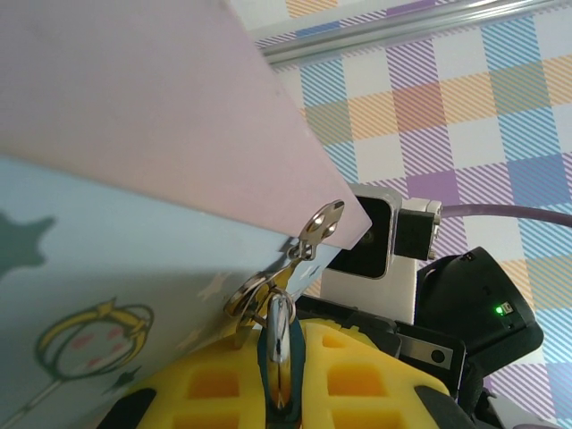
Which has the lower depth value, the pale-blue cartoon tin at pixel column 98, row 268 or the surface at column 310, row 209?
Should be the pale-blue cartoon tin at pixel column 98, row 268.
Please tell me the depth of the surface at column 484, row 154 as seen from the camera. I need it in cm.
64.3cm, roughly.
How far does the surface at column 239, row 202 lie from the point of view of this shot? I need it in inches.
Somewhere near 2.2in.
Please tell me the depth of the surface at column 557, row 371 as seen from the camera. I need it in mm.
That's 585mm.
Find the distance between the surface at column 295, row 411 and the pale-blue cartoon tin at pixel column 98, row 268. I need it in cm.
4.7cm
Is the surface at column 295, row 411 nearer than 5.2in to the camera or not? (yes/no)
yes
